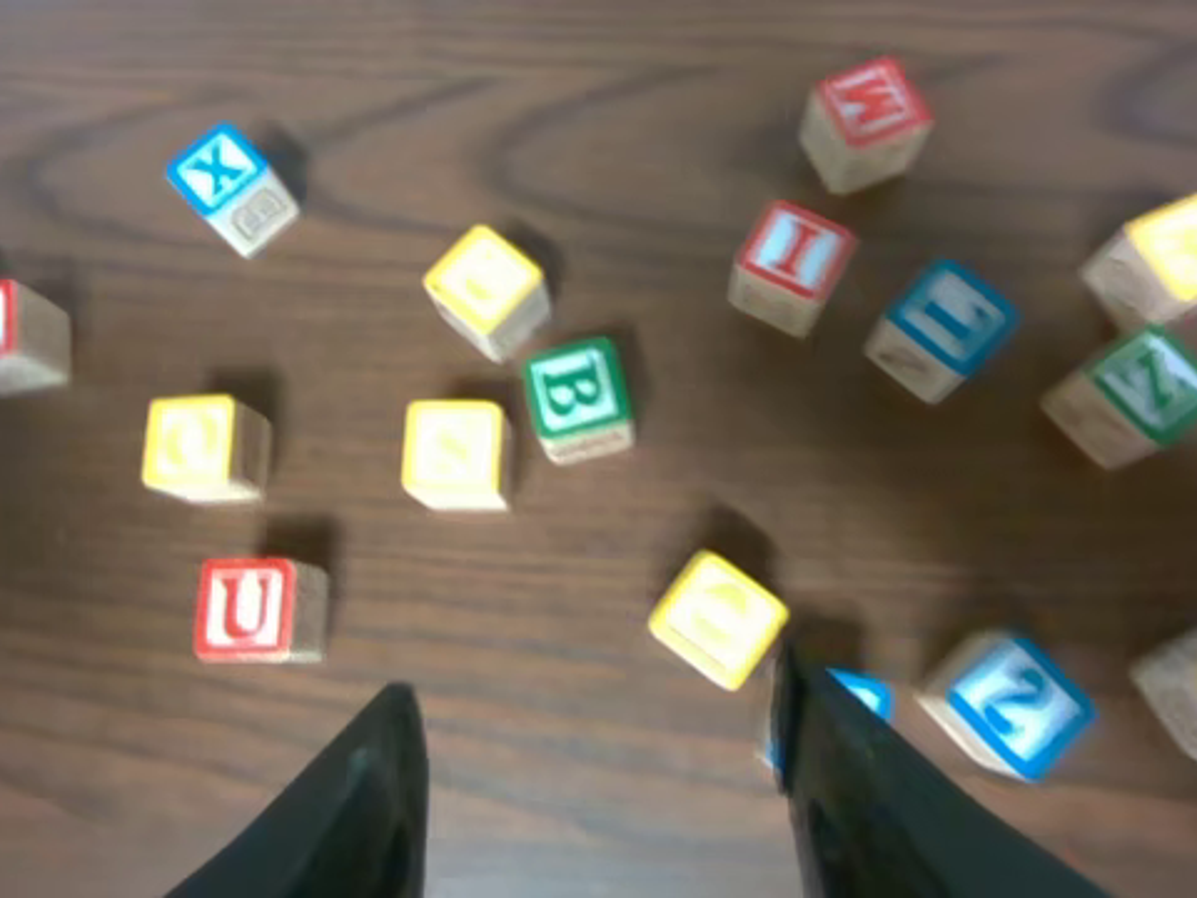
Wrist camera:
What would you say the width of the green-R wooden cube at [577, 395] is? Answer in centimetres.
around 3.1 centimetres

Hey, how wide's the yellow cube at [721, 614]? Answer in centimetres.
around 3.3 centimetres

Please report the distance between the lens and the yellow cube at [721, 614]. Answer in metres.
around 0.238 metres

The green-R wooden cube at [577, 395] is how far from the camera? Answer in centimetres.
around 26.0 centimetres

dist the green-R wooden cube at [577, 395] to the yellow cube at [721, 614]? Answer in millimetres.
around 82 millimetres

